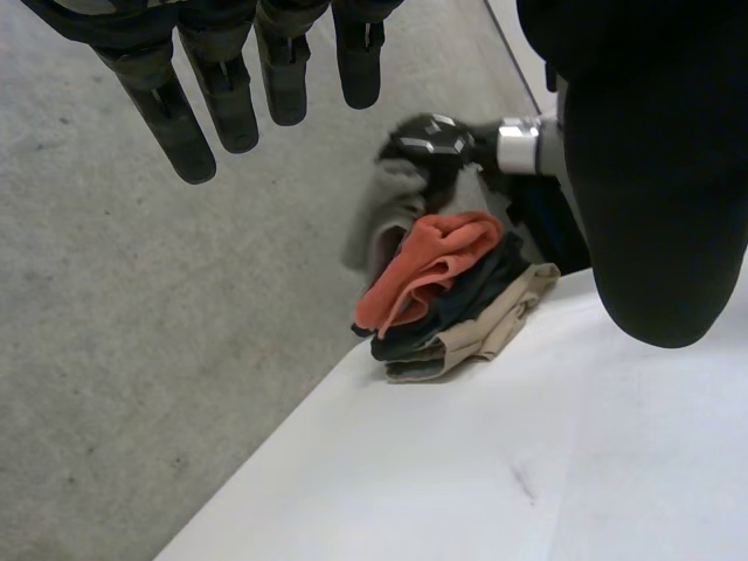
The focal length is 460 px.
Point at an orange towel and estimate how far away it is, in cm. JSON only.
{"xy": [442, 246], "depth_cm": 55.4}
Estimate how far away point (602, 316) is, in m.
0.543
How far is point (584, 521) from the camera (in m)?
0.314
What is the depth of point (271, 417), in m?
0.804
